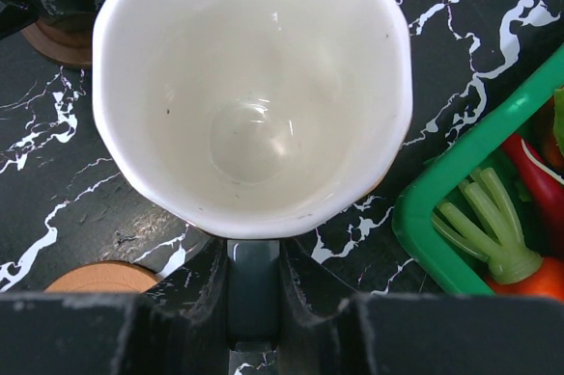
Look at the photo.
After mirroring the image left-to-right, is the wooden coaster at pixel (107,277) on the left or right side? Answer: right
Tallying items from right to left across the image, does the handle at pixel (17,14) get tallied before the cup at pixel (251,69)? Answer: no
If the camera panned left, would the handle at pixel (17,14)'s distance from the centre of the view grow? Answer: no
If you kept only the pixel columns with index above width / 2, would the wooden coaster at pixel (107,277) still be visible? Answer: no
